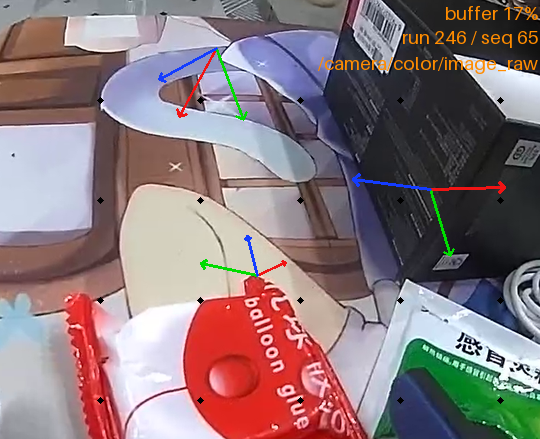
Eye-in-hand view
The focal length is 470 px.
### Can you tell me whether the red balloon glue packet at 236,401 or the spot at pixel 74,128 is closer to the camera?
Should be the red balloon glue packet at 236,401.

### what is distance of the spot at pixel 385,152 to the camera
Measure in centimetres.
Roughly 18.1 cm.

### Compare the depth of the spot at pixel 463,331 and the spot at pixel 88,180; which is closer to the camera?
Should be the spot at pixel 463,331.

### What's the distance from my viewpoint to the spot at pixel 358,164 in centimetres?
Depth: 20.4 cm.

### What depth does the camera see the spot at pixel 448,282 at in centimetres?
Approximately 17.2 cm.

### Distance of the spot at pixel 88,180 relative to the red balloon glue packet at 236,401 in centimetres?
Somewhere around 10.8 cm.

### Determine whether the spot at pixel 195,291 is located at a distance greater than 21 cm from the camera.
No.

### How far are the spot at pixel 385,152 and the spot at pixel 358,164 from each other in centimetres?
It's about 2.5 cm.

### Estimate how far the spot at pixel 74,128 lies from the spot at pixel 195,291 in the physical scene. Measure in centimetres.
Roughly 9.7 cm in a straight line.

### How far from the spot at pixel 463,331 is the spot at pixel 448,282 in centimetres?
About 2.9 cm apart.

